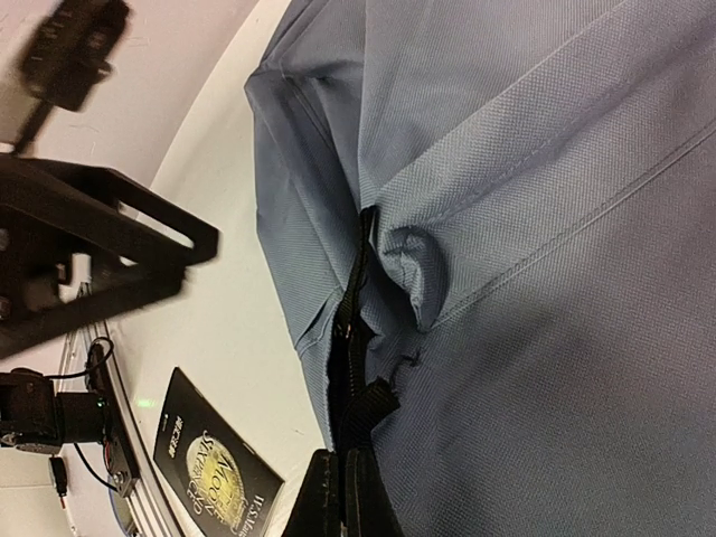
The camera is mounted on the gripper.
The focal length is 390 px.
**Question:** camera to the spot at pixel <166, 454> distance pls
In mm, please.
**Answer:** 309

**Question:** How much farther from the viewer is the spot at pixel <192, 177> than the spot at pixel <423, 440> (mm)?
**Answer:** 215

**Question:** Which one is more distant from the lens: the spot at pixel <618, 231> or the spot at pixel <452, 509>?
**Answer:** spot at pixel <452, 509>

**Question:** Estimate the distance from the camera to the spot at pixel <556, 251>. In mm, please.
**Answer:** 120

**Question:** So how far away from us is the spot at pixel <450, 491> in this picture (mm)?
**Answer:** 130

